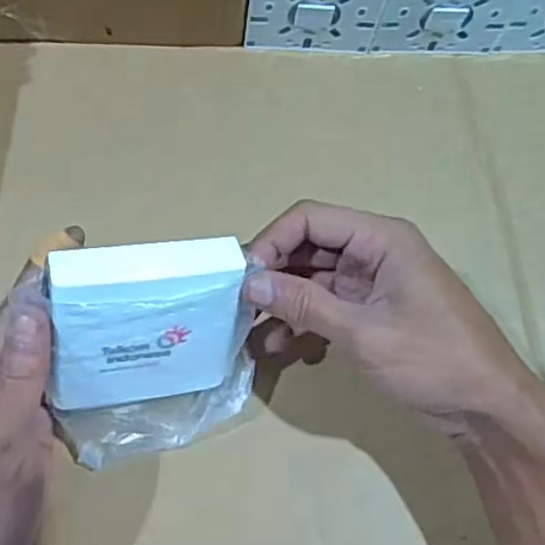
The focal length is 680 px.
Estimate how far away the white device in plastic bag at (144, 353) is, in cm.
32.9
